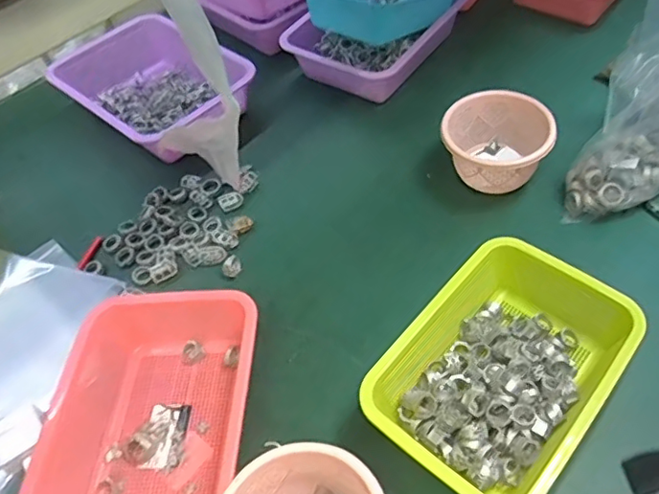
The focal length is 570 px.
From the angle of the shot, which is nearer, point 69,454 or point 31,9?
point 31,9

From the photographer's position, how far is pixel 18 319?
2.423 feet

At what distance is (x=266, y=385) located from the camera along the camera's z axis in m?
0.66

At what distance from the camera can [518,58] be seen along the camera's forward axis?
1089 millimetres

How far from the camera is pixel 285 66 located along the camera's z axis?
3.337 feet

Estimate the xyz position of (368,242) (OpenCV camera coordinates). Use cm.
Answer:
(5.5, -0.6, 77.7)

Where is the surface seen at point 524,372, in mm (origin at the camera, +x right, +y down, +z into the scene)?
(203, 131, 571)

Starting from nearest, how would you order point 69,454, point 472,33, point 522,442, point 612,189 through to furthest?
point 522,442 < point 69,454 < point 612,189 < point 472,33

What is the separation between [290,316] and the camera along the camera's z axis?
2.285ft

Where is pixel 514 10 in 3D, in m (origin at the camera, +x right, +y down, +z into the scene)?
(0.344, -0.440, 1.011)

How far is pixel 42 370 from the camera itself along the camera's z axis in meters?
0.71

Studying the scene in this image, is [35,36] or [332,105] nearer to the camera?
[35,36]

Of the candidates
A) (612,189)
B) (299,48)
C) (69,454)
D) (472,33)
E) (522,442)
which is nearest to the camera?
(522,442)

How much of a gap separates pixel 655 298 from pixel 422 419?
35.5 centimetres

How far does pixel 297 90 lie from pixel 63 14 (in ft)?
2.18

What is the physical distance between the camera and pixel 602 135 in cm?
67.6

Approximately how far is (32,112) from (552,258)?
0.89 metres

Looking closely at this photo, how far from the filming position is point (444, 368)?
1.967 feet

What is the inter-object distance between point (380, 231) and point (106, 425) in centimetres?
39.9

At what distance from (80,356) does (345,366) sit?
0.28 m

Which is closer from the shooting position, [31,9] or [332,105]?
[31,9]

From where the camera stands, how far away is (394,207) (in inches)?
30.84

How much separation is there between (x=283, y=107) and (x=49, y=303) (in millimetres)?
462
